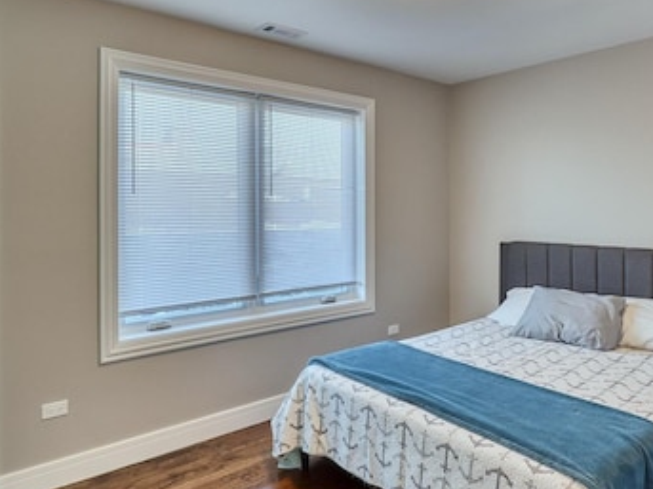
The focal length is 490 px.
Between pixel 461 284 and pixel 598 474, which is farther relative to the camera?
pixel 461 284

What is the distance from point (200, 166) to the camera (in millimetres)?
3084

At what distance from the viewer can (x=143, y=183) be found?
9.40 ft

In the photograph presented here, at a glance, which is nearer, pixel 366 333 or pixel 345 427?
pixel 345 427

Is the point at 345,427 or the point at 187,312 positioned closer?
the point at 345,427

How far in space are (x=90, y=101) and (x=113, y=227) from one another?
26.9 inches

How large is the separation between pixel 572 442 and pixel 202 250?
2235 millimetres

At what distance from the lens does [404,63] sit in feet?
12.3

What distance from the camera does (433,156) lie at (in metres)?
4.33

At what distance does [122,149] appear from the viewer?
2786 mm

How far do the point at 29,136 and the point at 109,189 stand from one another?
0.45m

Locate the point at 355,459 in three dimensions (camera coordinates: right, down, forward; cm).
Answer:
(14, 101, 239)

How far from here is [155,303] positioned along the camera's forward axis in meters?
2.97

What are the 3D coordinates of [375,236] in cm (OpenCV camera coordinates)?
(40, -7, 394)

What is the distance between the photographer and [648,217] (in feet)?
10.6

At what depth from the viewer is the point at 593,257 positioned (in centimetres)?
343

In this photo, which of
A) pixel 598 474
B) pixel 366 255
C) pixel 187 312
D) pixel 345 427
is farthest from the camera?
pixel 366 255

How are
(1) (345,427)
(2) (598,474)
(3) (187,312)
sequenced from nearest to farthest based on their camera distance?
(2) (598,474)
(1) (345,427)
(3) (187,312)

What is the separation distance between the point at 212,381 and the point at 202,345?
9.8 inches

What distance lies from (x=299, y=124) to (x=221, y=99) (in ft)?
2.06

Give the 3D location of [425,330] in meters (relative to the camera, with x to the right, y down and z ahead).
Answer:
(0.88, 0.74, 4.40)

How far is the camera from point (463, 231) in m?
4.40

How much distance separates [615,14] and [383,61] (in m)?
1.58
